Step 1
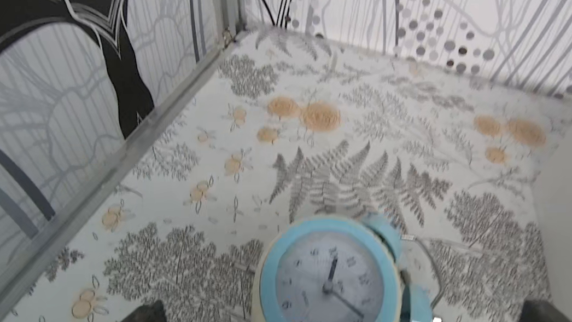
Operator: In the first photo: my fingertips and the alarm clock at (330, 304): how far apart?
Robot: Around 11.4 centimeters
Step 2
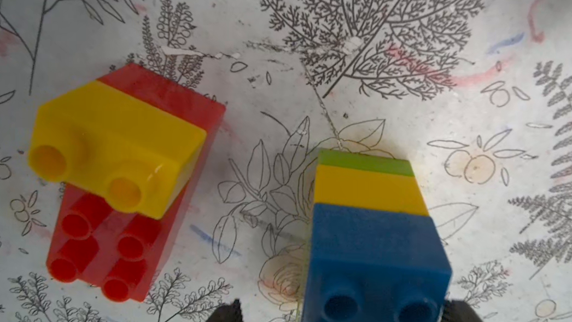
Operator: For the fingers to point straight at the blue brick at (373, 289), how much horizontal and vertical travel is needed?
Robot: Right by 0.8 centimeters, then up by 1.9 centimeters
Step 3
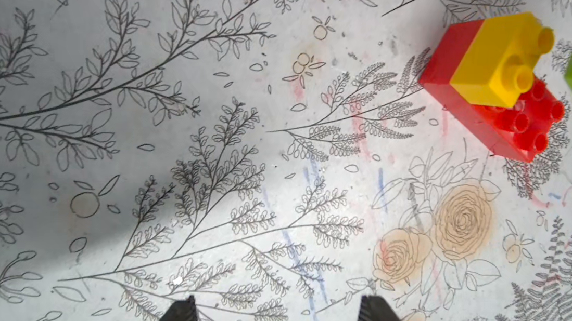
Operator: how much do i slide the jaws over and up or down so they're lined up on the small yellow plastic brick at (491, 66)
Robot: Right by 8.2 centimeters, then up by 4.3 centimeters
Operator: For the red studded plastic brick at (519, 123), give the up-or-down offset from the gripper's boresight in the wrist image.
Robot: Up by 1.8 centimeters
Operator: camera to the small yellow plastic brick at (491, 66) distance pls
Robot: Around 13.3 centimeters
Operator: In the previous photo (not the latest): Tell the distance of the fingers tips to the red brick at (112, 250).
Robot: Around 7.1 centimeters
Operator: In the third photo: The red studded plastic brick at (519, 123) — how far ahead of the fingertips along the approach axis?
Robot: Around 6.7 centimeters
